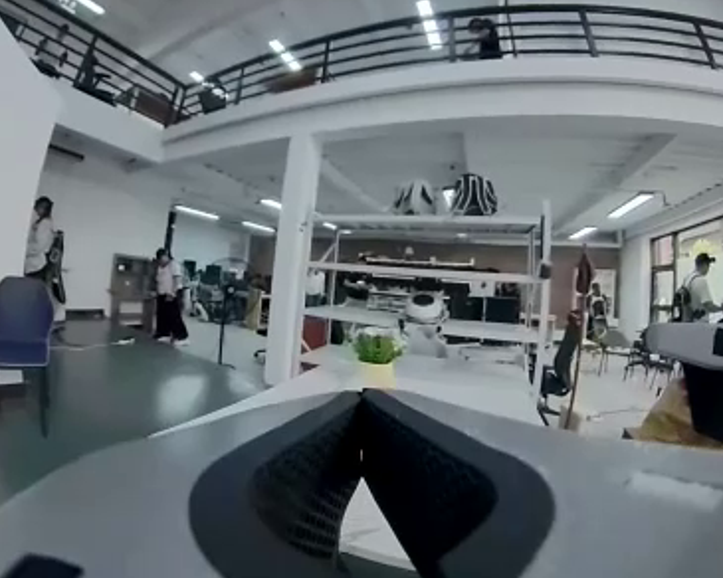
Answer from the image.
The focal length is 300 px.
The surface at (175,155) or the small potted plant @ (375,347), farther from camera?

the surface at (175,155)

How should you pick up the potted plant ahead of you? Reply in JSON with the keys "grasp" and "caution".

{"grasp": "close the fingers gently around the sides of the pot", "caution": "keep it upright and avoid crushing the leaves"}

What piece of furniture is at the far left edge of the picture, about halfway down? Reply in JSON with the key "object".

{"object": "chair"}

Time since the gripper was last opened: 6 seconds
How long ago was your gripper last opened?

Your gripper was last opened 6 seconds ago.

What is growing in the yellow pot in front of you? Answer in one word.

Plant

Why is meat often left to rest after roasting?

Resting helps the meat hold on to its juices when it is cut.

